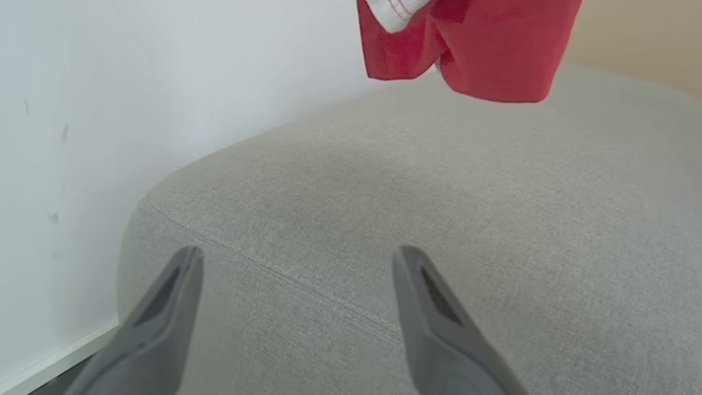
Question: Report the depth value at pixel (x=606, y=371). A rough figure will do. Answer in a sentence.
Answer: Its depth is about 308 millimeters.

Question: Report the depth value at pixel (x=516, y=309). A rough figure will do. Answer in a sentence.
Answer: Its depth is about 343 millimeters.

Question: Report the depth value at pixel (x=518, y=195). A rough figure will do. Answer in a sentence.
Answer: Its depth is about 476 millimeters.

